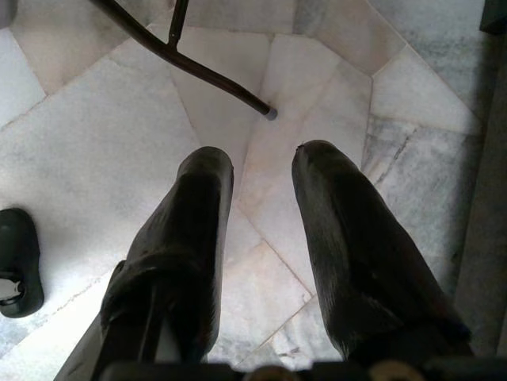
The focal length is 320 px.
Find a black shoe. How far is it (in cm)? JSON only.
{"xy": [16, 263], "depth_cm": 54.6}
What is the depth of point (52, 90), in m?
0.595
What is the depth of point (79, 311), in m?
0.605
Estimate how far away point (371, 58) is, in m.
0.678
